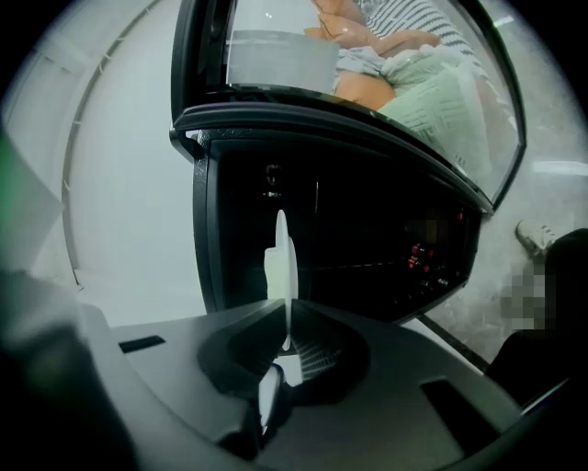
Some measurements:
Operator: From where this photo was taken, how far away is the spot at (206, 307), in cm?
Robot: About 17.0 cm
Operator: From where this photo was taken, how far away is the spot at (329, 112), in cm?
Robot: About 9.5 cm
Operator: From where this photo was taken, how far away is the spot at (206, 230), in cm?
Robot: About 15.4 cm
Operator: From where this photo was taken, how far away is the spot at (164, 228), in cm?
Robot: About 53.9 cm
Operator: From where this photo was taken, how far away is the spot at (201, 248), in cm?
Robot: About 15.7 cm
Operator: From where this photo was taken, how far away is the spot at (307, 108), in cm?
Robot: About 9.2 cm
